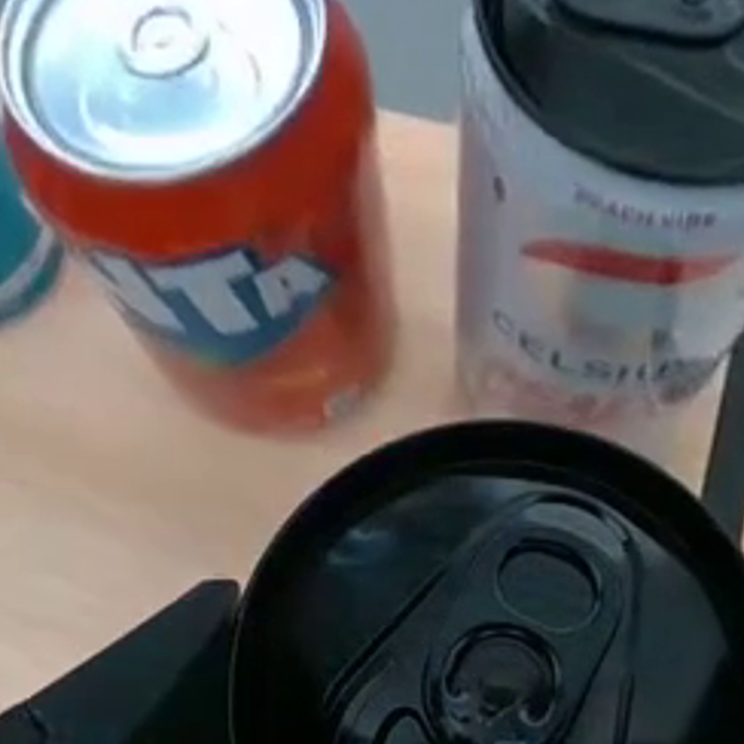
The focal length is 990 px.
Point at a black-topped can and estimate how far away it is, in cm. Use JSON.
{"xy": [696, 19], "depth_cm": 11.8}
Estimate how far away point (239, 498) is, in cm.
26.3
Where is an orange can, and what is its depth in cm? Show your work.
Pixel: (187, 86)
Edge pixels: (25, 185), (374, 149)
Span in pixels = sqrt((374 - 25)^2 + (185 - 149)^2) = 351 px
Real span ≈ 5.9 cm
Distance from the camera = focal length * real span / span in pixels = 990 * 5.9 / 351 = 16.6 cm
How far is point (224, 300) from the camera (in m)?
0.18
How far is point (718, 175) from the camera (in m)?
0.11
